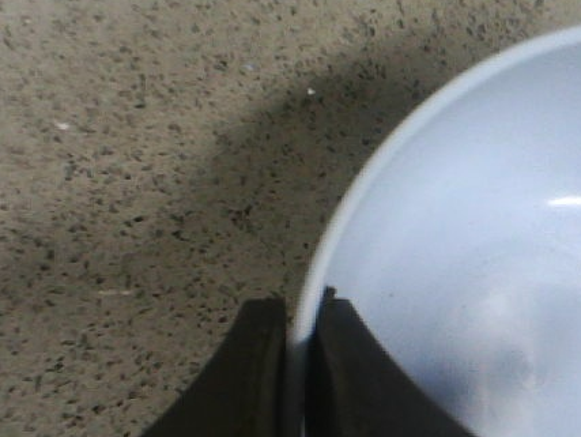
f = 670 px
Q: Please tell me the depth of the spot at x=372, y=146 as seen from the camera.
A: 21.8 centimeters
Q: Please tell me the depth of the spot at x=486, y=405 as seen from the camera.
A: 16.6 centimeters
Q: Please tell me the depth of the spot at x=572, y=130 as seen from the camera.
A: 14.9 centimeters
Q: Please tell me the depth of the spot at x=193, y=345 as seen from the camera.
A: 20.2 centimeters
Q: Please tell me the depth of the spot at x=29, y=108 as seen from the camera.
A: 20.0 centimeters
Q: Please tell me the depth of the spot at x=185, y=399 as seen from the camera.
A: 8.6 centimeters
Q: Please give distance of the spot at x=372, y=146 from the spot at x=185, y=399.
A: 14.6 centimeters
